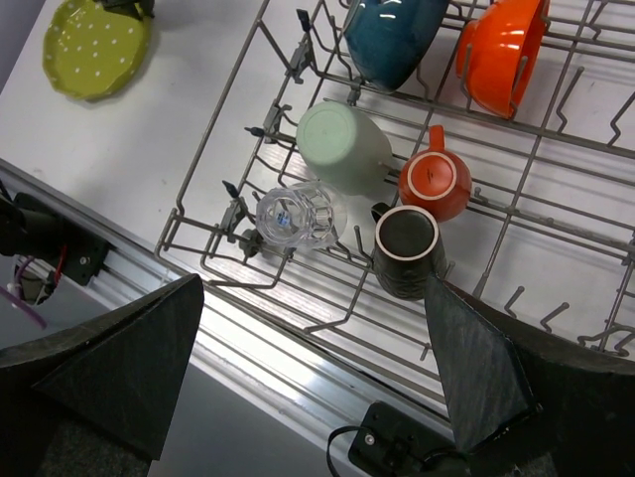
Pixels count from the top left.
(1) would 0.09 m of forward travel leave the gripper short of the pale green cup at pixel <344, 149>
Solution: yes
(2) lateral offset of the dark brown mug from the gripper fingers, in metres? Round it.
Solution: 0.07 m right
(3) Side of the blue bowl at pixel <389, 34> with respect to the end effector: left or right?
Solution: right
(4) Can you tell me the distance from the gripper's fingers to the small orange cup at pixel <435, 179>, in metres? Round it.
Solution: around 0.19 m
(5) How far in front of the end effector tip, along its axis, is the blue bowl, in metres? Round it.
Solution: around 0.27 m
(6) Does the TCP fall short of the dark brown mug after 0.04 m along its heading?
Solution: yes
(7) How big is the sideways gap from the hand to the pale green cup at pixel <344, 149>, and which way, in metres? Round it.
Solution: 0.02 m right
